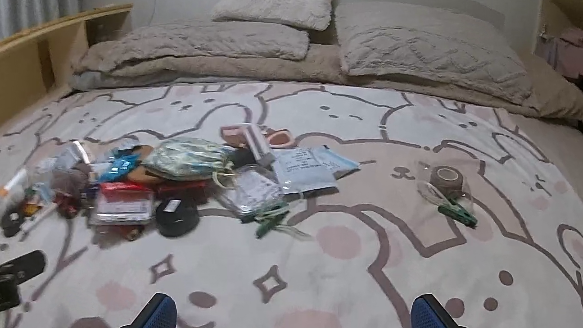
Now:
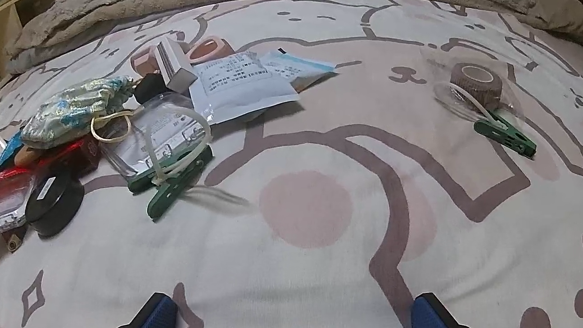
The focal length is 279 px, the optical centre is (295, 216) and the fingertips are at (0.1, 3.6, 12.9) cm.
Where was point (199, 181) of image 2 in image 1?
[283, 222]
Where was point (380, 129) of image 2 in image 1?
[380, 208]
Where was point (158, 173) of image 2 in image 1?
[259, 214]
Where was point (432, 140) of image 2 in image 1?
[409, 215]
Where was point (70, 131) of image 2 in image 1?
[196, 174]
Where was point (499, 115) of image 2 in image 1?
[457, 201]
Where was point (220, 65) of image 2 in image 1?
[291, 154]
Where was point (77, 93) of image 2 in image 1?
[198, 149]
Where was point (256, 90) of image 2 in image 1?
[314, 177]
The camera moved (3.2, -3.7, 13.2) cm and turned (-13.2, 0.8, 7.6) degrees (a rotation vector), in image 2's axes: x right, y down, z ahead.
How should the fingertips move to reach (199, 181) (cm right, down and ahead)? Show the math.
Same point in image 1: (283, 222)
Lens distortion: small
Corrected for the turn = (283, 222) rotated by (13.2, -0.8, -7.6) degrees = (275, 159)
Disparity in x = 275 − 199 = 76 px
Pixels from centre = 275 − 295 = -20 px
Depth = (focal length × move right − pixels from centre × move ahead) / disparity = (279 × 3.2 − (-20) × 13.2) / 76 = (892.8 − (-264)) / 76 = 1156.8 / 76 = 15.2 cm
Right of the camera ≈ -5.5 cm
Down from the camera ≈ -2.0 cm
From the fingertips = (right, down, depth) − fingertips = (-5.5, -2.0, 15.2) − (0.1, 3.6, 12.9) = (-5.6, -5.6, 2.3) cm
Between the fingers? no
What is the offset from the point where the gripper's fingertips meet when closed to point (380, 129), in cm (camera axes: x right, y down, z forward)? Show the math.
Same point in image 1: (380, 208)
Lens distortion: small
Corrected for the turn = (380, 208) rotated by (13.2, -0.8, -7.6) degrees = (373, 131)
Disparity in x = 373 − 380 = -7 px, too small to triangulate
Estimated depth ≈ 16.2 cm
Right of the camera ≈ 5.3 cm
Down from the camera ≈ -5.4 cm
From the fingertips = (right, down, depth) − fingertips = (5.3, -5.4, 16.2) − (0.1, 3.6, 12.9) = (5.2, -9.0, 3.3) cm
Between the fingers? no
